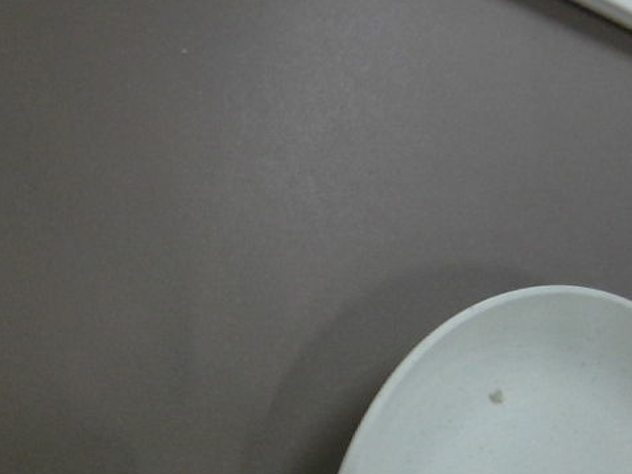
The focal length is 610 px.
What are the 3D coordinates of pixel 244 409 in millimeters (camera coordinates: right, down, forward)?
(-21, 52, 182)

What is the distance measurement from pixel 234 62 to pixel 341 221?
0.068 meters

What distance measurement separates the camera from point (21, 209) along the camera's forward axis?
0.573 ft

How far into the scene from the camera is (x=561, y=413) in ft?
0.730

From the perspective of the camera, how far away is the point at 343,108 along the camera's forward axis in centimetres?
23.3

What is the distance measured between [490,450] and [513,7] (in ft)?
0.656

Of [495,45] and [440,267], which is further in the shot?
[495,45]

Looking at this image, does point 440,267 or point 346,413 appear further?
point 440,267

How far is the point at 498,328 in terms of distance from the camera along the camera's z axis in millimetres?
207

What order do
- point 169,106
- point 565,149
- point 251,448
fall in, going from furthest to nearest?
point 565,149 > point 169,106 > point 251,448

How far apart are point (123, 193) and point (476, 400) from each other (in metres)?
0.136

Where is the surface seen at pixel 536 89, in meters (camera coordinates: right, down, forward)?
(0.098, -0.065, 0.281)

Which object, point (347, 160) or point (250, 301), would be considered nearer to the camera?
point (250, 301)

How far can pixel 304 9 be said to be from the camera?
241 millimetres

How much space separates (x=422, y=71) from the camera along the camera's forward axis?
256mm

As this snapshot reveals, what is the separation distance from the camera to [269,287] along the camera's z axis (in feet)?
0.650

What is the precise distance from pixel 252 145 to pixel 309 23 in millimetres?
61

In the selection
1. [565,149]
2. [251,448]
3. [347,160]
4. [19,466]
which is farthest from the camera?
[565,149]

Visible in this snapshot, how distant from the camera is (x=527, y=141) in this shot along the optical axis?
0.268m

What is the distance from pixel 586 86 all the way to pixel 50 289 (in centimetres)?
25.2

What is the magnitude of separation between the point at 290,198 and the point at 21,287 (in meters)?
0.090

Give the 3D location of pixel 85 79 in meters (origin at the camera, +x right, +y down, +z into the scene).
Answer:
(-0.074, -0.050, 0.195)

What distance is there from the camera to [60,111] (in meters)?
0.189
